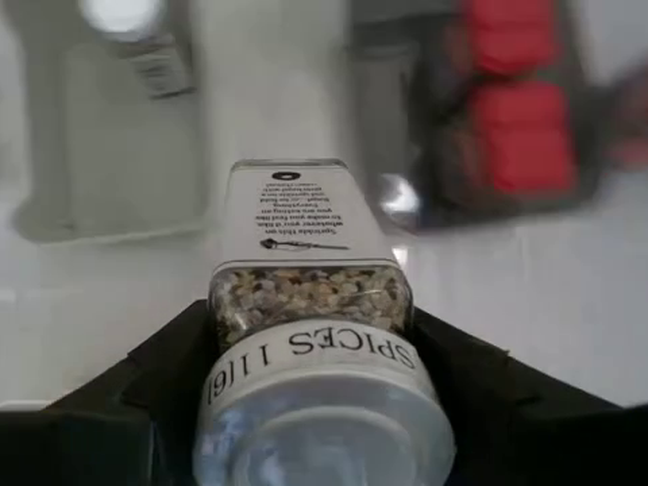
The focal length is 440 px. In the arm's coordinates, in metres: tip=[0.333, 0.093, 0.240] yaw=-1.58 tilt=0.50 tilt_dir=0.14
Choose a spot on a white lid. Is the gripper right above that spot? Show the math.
White lid: at (324, 419)
Spot straight below the gripper: (303, 319)
Offset right in the image ~ 0.003 m
Offset up in the image ~ -0.015 m
Image right, in the arm's axes = (cos(yaw), sin(yaw)) = (cos(-1.58), sin(-1.58)) = (-0.009, -1.000)
Image up, in the arm's axes = (-sin(yaw), cos(yaw)) = (1.000, -0.009)
Move = offset right * image right + offset up * image up = 0.003 * (-0.009, -1.000) + (-0.015) * (1.000, -0.009) = (-0.015, -0.003) m
Target = tip + move = (0.333, 0.093) + (-0.015, -0.003) = (0.318, 0.090) m
Length of the move = sqrt((-0.015)**2 + (-0.003)**2) = 0.015 m
Lined up (within 0.02 m)? 0.015 < 0.02, so yes
